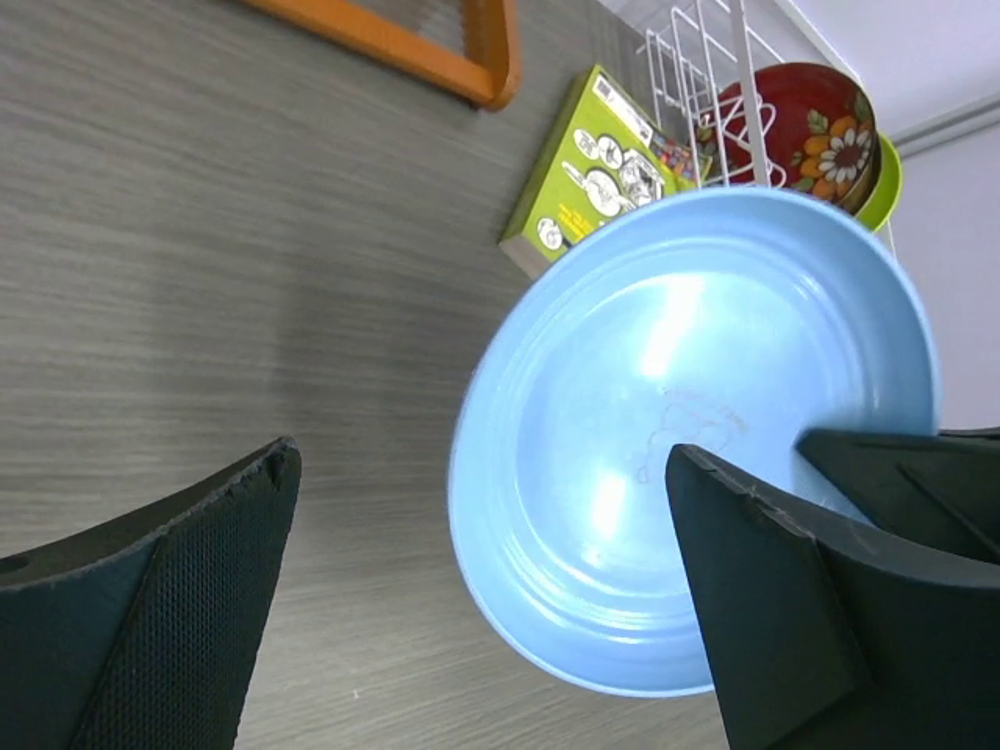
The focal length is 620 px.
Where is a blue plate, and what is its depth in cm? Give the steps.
Position in the image: (727, 321)
Edge pixels: (497, 629), (854, 220)
Apparent span = sqrt((854 - 497)^2 + (629 - 220)^2) = 543 px
Real span ≈ 19.1 cm
Depth = focal length * real span / apparent span = 620 * 19.1 / 543 = 21.8 cm
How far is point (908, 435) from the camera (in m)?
0.244
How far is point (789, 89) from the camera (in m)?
0.546
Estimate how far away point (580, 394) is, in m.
0.229
